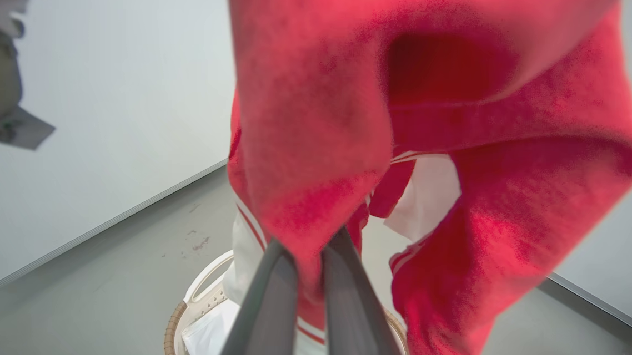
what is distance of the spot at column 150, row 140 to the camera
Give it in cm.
50.6 cm from the camera.
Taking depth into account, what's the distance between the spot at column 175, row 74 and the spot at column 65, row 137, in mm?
Roughly 203 mm.
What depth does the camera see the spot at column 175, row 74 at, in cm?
Close to 47.9 cm.
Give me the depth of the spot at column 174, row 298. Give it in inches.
Approximately 19.7 in.
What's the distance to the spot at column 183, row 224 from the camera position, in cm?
I'd estimate 62.6 cm.
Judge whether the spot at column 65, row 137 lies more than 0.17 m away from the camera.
yep
